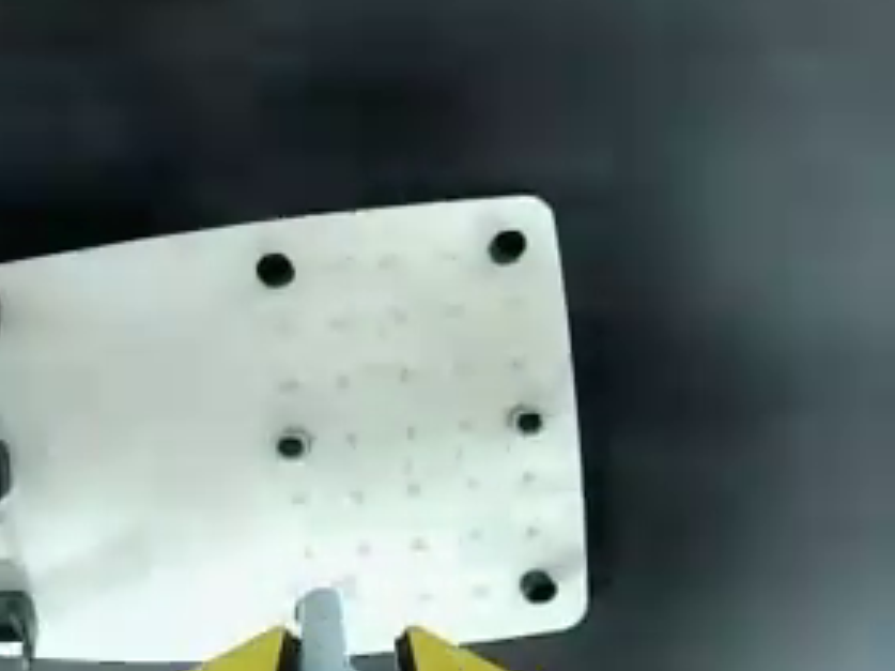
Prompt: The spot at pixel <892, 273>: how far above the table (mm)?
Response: 0 mm

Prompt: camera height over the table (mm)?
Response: 242 mm

